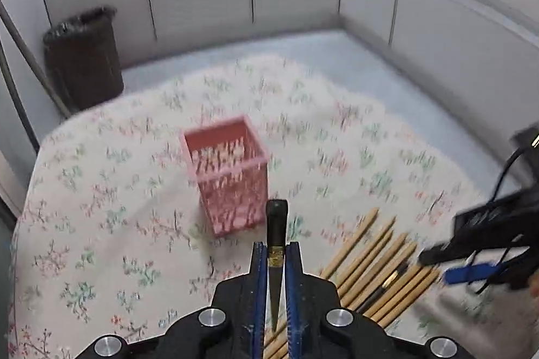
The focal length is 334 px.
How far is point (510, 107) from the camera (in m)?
0.71
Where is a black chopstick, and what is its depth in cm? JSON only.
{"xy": [277, 229], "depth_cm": 12.2}
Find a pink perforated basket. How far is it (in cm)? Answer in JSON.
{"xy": [227, 186], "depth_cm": 31.2}
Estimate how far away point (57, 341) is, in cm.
26.1
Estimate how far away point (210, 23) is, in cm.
123.3
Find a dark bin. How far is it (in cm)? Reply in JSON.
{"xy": [84, 61], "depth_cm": 90.4}
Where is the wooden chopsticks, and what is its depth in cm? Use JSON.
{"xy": [376, 267], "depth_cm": 33.1}
